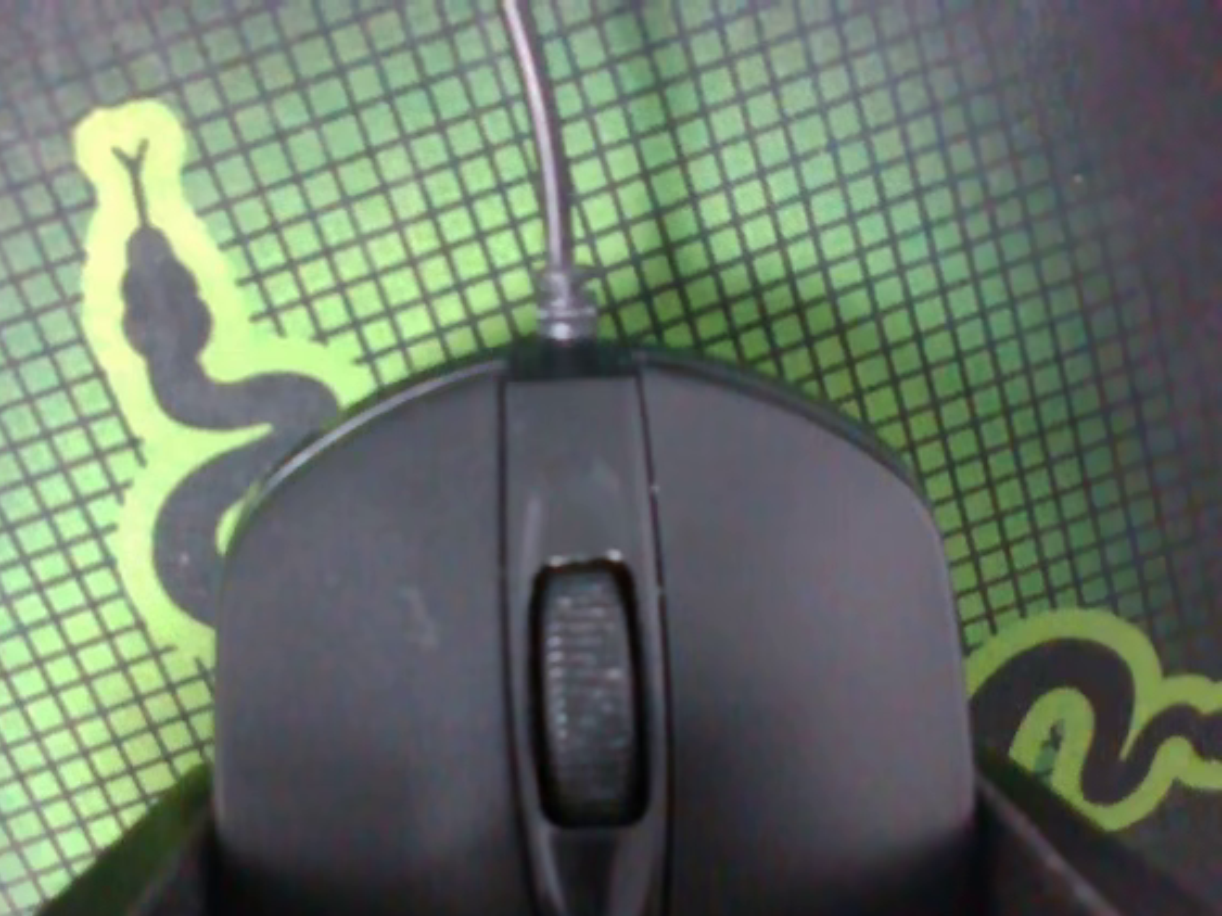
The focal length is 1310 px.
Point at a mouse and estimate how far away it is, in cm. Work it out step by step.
Location: (595, 717)
Opposite edges: (218, 692), (964, 692)
Apparent size = 964 - 218 = 746 px
Physical size ≈ 6.0 cm
Distance = focal length * physical size / apparent size = 1310 * 6.0 / 746 = 10.5 cm
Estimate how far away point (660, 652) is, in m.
0.101
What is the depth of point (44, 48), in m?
0.121
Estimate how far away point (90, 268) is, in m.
0.126
